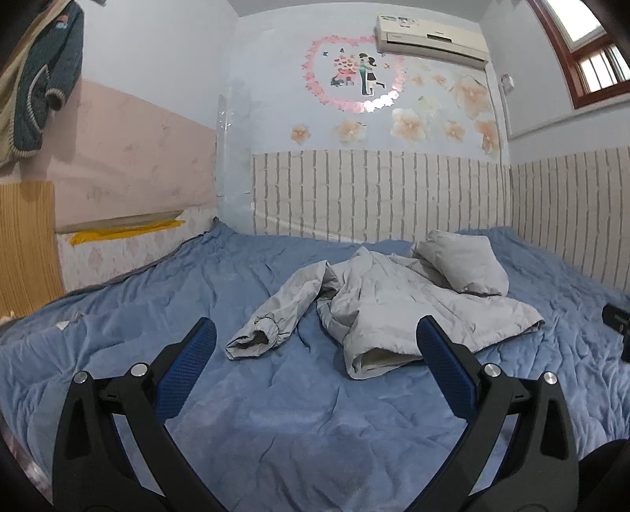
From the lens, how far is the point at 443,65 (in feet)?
4.012

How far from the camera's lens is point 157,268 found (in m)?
0.897

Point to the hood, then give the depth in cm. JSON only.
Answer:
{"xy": [460, 264], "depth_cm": 61.8}

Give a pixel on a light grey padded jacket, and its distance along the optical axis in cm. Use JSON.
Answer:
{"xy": [398, 303], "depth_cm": 46.2}

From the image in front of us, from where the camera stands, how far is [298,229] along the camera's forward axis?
1673mm

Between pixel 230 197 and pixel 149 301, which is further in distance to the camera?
pixel 230 197

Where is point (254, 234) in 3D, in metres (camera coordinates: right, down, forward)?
(-0.401, -0.128, 1.699)

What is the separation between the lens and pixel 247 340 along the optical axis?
0.394 meters

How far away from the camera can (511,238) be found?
1152 mm

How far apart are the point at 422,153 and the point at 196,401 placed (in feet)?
5.614

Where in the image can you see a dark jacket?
(39, 79)

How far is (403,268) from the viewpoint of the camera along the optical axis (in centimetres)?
80.9

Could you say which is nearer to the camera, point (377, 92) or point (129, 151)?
point (129, 151)

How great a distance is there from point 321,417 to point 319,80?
1.842 meters

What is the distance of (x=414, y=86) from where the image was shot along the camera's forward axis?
132.0 cm

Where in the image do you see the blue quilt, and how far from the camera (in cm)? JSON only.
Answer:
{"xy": [299, 425], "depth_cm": 25.4}

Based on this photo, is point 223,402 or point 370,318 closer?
point 223,402

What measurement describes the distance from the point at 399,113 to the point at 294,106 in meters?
0.730

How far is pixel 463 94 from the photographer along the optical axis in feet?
4.105

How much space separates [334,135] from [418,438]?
1638mm

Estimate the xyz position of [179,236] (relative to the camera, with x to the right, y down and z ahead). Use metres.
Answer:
(-0.737, -0.088, 1.228)
